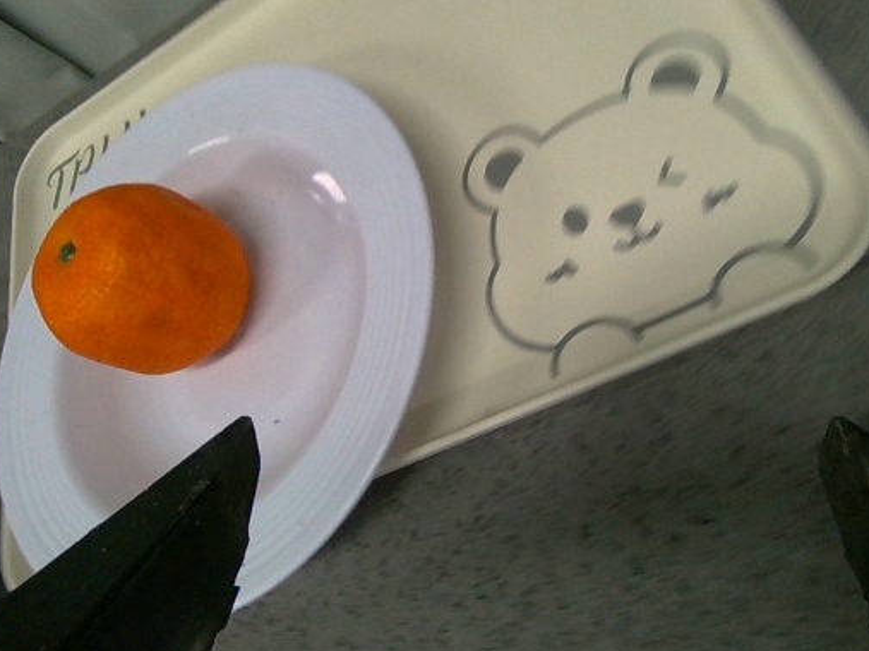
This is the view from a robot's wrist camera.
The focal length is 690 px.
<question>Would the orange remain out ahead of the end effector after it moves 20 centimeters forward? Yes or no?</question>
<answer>no</answer>
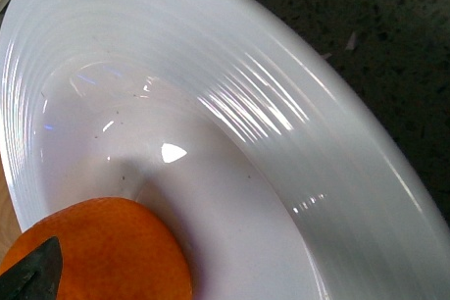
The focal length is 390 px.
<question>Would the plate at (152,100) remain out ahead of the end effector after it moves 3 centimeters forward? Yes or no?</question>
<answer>yes</answer>
